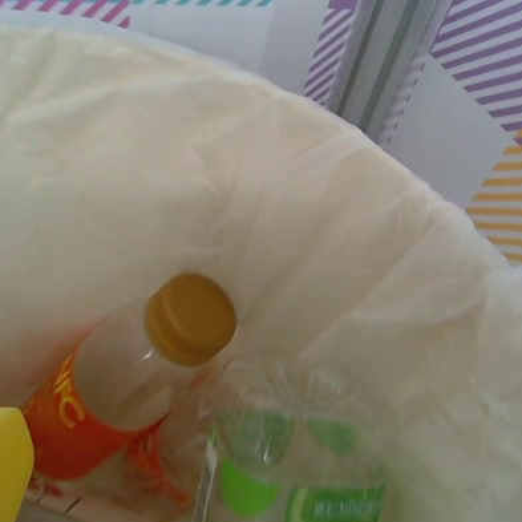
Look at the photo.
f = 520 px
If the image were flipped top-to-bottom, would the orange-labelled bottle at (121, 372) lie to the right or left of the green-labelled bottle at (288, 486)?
left
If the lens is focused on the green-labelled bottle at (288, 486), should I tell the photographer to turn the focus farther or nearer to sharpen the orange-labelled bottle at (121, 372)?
farther
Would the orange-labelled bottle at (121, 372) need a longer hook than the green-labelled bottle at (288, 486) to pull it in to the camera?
yes
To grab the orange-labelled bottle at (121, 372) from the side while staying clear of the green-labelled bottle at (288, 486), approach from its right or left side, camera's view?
left
